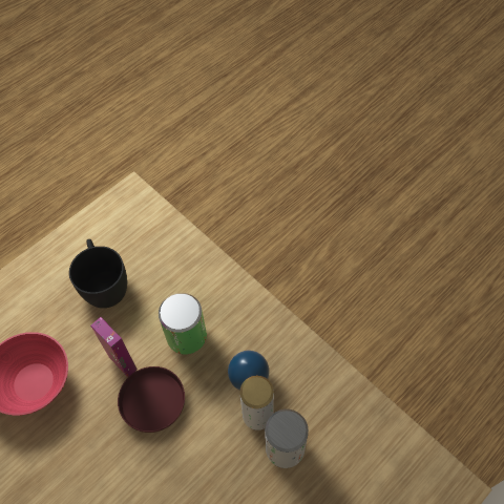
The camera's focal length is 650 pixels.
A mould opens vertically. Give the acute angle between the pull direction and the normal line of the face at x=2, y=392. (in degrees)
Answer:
48
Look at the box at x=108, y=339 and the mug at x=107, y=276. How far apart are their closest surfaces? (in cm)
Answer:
7.9
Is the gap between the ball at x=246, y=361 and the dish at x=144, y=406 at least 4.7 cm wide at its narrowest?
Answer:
Yes
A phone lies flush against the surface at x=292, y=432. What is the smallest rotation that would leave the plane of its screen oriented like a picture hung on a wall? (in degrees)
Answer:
90
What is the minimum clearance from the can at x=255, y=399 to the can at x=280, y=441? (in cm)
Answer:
1.3
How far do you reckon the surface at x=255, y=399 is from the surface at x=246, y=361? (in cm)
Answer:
10.7
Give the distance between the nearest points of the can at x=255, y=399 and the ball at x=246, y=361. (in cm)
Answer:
0.7
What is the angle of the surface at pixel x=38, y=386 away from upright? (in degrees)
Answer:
90
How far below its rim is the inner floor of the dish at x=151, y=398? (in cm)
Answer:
1.7
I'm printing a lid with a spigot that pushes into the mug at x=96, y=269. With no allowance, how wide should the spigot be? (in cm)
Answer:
9.3
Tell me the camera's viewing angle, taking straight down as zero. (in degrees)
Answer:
30
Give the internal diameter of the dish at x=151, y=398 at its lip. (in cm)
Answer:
11.2
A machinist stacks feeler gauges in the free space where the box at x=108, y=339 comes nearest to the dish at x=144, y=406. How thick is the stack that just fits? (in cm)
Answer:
0.7
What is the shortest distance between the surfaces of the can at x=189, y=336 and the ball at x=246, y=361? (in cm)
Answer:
6.8
